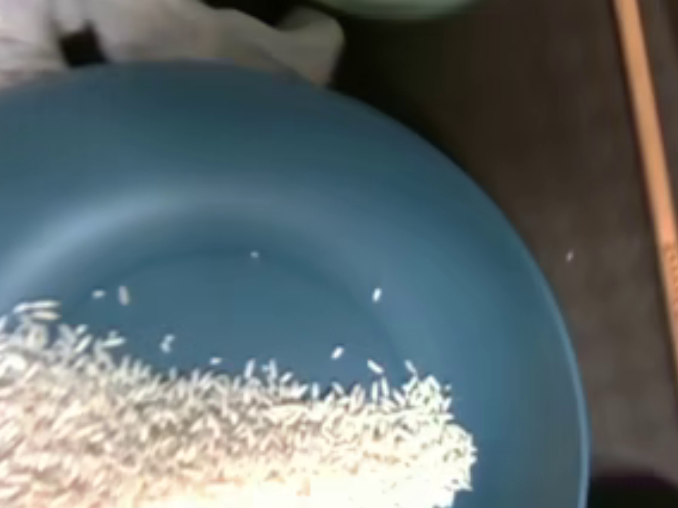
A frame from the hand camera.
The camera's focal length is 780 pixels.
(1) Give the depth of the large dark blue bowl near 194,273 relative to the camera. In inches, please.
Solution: It's 9.5 inches away.
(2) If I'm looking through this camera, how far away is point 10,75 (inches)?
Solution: About 9.0 inches from the camera.
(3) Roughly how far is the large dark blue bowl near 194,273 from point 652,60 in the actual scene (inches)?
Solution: Looks like 6.4 inches.
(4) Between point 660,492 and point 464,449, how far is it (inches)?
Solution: Best guess: 2.8 inches.
